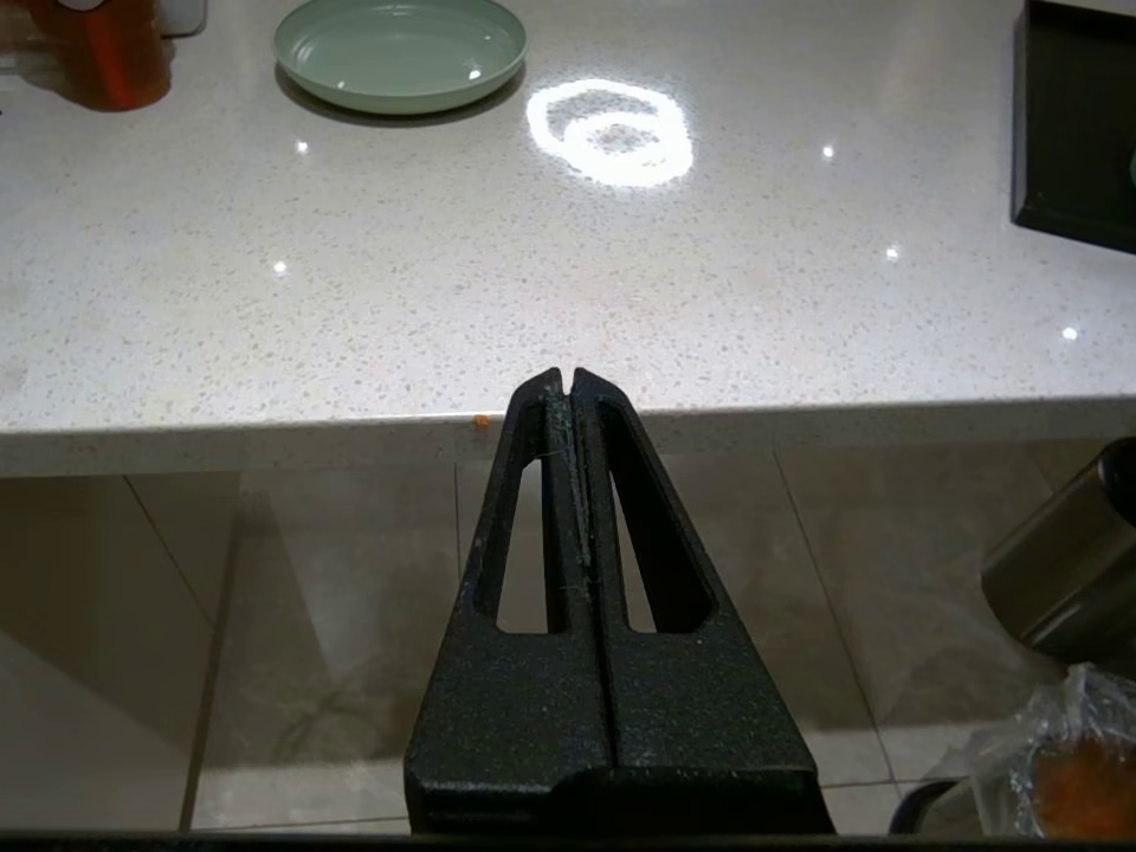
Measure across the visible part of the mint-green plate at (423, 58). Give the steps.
Physical size ≈ 19.1 cm
Edge pixels: (275, 58), (524, 58)
Size in pixels = 524 − 275 = 249 px
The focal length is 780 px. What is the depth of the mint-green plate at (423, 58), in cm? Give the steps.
Depth = focal length × physical size / size in pixels = 780 × 19.1 / 249 = 59.8 cm
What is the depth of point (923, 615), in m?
1.29
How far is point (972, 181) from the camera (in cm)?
54.9
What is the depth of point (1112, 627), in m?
1.15
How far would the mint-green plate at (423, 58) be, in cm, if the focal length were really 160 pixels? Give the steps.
Depth = focal length × physical size / size in pixels = 160 × 19.1 / 249 = 12.3 cm
